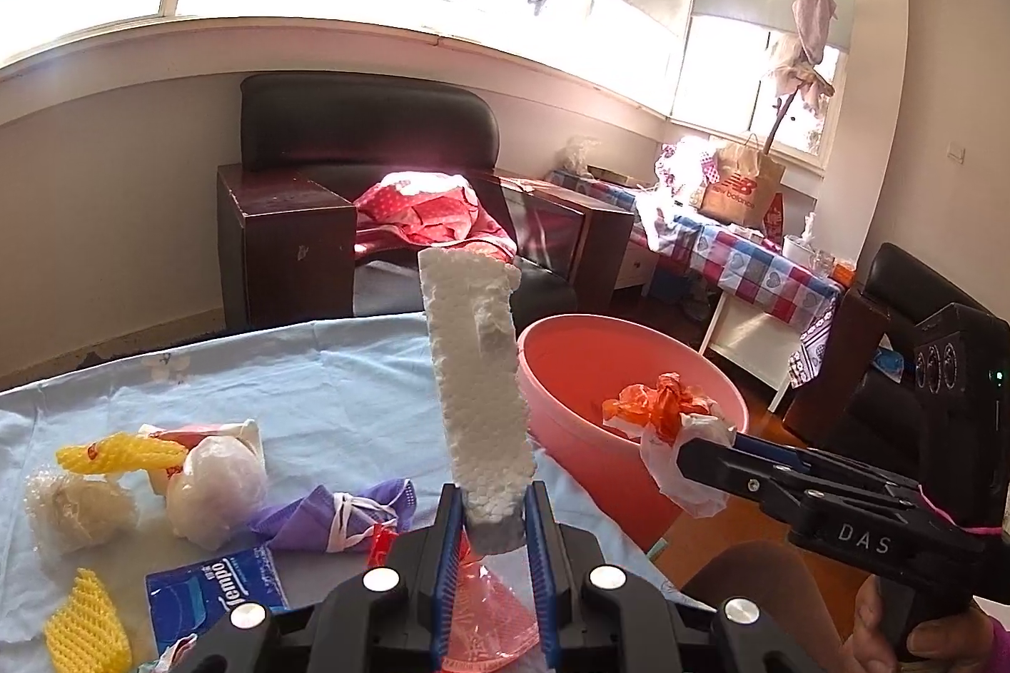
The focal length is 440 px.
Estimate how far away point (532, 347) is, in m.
0.41
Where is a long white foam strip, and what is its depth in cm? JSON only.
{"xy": [478, 388], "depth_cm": 13.0}
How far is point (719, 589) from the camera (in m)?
0.30
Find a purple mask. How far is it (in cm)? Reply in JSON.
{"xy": [342, 509], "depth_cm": 23.1}
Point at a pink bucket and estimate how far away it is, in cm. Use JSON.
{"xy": [571, 360], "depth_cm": 47.2}
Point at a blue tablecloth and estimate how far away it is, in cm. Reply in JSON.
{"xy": [328, 388], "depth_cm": 35.1}
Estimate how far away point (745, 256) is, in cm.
130.8
